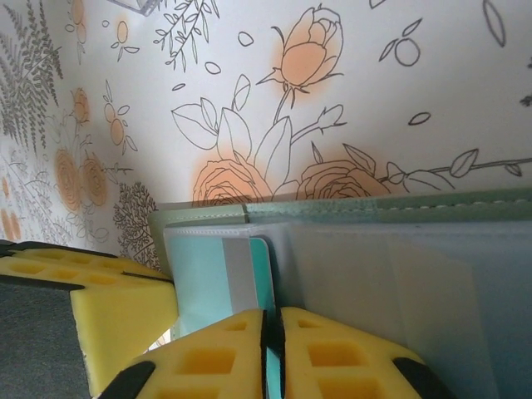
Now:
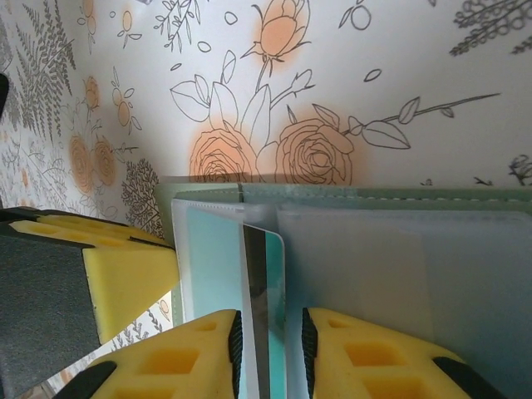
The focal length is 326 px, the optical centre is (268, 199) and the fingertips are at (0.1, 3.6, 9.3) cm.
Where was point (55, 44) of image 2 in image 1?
[39, 50]
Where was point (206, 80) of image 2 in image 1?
[214, 104]
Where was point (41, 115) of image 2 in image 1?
[24, 123]
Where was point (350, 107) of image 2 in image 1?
[389, 152]
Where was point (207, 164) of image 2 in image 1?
[213, 196]
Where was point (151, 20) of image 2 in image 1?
[151, 33]
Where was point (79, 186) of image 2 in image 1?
[65, 203]
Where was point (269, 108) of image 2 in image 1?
[290, 143]
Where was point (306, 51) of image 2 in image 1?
[337, 83]
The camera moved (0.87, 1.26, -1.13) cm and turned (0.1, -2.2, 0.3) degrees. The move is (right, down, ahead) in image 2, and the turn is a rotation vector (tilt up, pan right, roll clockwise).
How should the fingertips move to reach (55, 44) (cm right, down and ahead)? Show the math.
Match in image 1: (39, 50)
Lens distortion: small
Without the rotation = (39, 50) rotated by (-0.1, 2.2, -0.3) degrees = (57, 56)
Disparity in y = 56 - 44 = 12 px
Pixels from centre = 56 - 199 = -143 px
Depth = (focal length * move down - pixels from centre * move ahead) / disparity = (326 * 1.26 - (-143) * (-1.13)) / 12 = (410.76 - 161.59) / 12 = 249.17 / 12 = 20.8 cm
Right of the camera ≈ -13.8 cm
Down from the camera ≈ -10.0 cm
From the fingertips = (right, down, depth) - fingertips = (-13.8, -10.0, 20.8) - (0.1, 3.6, 9.3) = (-13.9, -13.6, 11.5) cm
Between the fingers? no
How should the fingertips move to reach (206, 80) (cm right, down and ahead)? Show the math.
Match in image 1: (214, 104)
Lens distortion: small
Without the rotation = (214, 104) rotated by (-0.1, 2.2, -0.3) degrees = (226, 105)
Disparity in y = 105 - 80 = 25 px
Pixels from centre = 105 - 199 = -94 px
Depth = (focal length * move down - pixels from centre * move ahead) / disparity = (326 * 1.26 - (-94) * (-1.13)) / 25 = (410.76 - 106.22) / 25 = 304.54 / 25 = 12.2 cm
Right of the camera = (x - centre x) * depth / focal length = (206 - 268) * 12.2 / 326 = -2.3 cm
Down from the camera = (y - centre y) * depth / focal length = (80 - 199) * 12.2 / 326 = -4.5 cm
From the fingertips = (right, down, depth) - fingertips = (-2.3, -4.5, 12.2) - (0.1, 3.6, 9.3) = (-2.4, -8.1, 2.9) cm
Between the fingers? no
